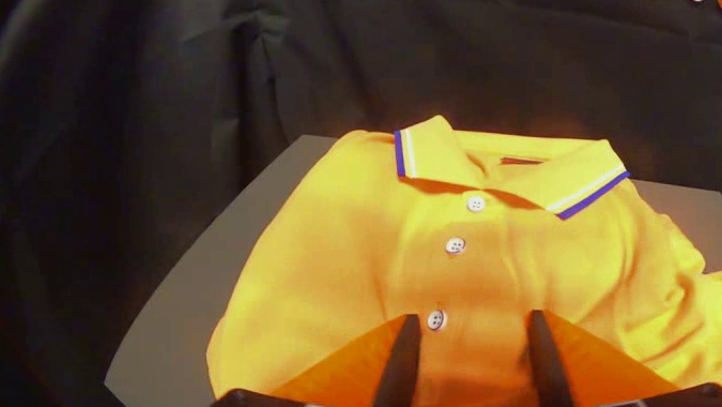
Which of these is closer to the viewer: the spot at pixel <245, 138> or the spot at pixel <456, 96>?
Answer:
The spot at pixel <456, 96>.
Which of these is closer to the viewer: the spot at pixel <689, 27> or the spot at pixel <264, 18>?
Answer:
The spot at pixel <689, 27>.
please estimate depth for the spot at pixel <202, 70>
Answer:
About 62.3 cm.
Need depth of the spot at pixel <390, 66> from the camera.
Answer:
About 66.5 cm.
What distance separates the spot at pixel <248, 33> from the camera?
Answer:
About 64.9 cm.
